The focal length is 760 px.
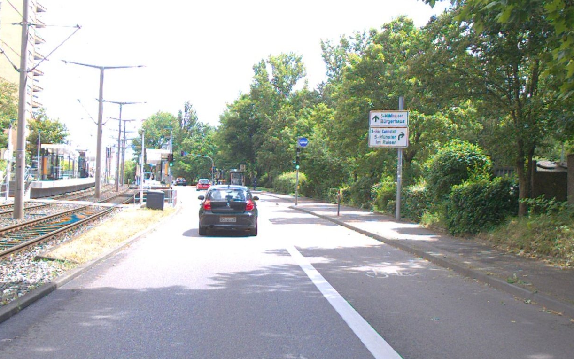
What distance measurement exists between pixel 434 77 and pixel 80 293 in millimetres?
11368

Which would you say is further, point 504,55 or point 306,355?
point 504,55

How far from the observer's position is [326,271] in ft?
44.1

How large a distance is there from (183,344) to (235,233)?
1594cm

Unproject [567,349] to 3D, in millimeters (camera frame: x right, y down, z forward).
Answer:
(2656, 1537, 7356)

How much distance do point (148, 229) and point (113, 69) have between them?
124 feet

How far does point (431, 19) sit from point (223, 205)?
7.31 meters

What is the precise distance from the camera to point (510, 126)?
57.3 feet

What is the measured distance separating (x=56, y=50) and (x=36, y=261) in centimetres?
1705

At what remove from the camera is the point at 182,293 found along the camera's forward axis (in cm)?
1036

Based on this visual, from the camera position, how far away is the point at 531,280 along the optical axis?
37.7ft

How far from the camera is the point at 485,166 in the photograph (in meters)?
23.0

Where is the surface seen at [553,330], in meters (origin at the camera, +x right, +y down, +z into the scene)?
(2.87, 1.55, 8.36)

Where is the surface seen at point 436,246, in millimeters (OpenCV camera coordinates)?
(3402, 1459, 17491)

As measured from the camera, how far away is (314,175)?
63.7 m

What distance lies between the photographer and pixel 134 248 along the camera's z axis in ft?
56.6

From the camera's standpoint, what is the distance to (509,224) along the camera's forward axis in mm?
18398

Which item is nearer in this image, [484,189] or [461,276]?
[461,276]

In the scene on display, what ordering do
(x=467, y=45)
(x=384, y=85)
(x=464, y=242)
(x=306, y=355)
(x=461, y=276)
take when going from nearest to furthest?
(x=306, y=355) < (x=461, y=276) < (x=467, y=45) < (x=464, y=242) < (x=384, y=85)

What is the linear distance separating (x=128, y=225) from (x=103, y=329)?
49.5 ft

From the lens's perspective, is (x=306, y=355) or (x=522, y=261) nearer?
(x=306, y=355)

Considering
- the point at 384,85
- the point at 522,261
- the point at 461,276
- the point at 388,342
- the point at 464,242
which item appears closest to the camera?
the point at 388,342

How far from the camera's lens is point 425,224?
25873 mm
